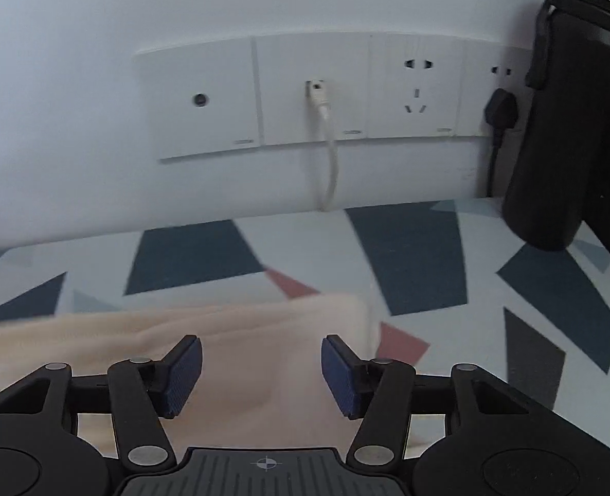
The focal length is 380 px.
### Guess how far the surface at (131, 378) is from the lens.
0.081 m.

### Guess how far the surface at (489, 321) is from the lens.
0.243 m.

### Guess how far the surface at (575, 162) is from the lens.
0.246 m.

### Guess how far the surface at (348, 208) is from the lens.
0.342 m.

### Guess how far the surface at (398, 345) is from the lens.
0.231 m.

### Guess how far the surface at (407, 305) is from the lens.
0.255 m.

